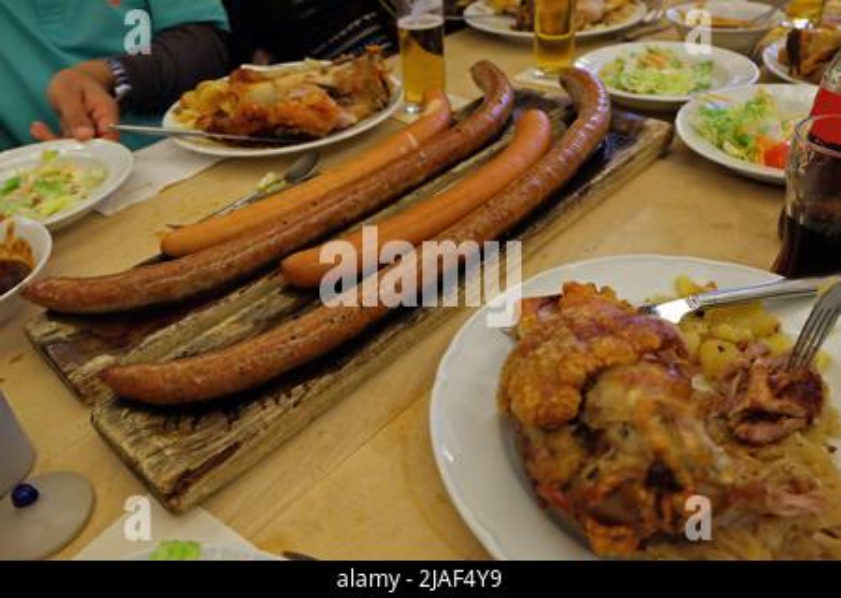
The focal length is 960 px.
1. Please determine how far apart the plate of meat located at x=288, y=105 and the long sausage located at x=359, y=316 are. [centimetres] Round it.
approximately 37 cm
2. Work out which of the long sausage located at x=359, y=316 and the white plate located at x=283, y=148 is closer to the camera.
the long sausage
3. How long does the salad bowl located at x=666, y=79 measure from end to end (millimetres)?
approximately 215 mm
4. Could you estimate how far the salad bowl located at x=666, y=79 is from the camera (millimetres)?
approximately 1114 mm
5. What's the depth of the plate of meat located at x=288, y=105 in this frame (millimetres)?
approximately 1052 mm
